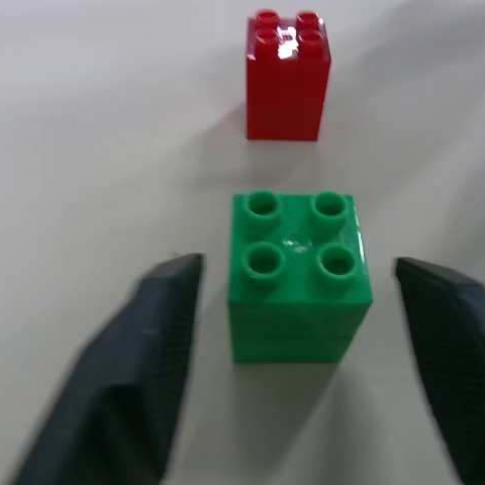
Operator: Estimate the actual length of the green cube seen at (299, 274).
Robot: ~4.8 centimeters.
Operator: I'm curious how wide the green cube seen at (299, 274) is.
Robot: ~3.2 centimeters.
Operator: How much distance separates the camera from the red cube seen at (287, 76)?
Robot: ~15.9 centimeters.
Operator: What's the straight distance from the red cube seen at (287, 76) over to the green cube seen at (299, 274)?
Robot: ~10.1 centimeters.
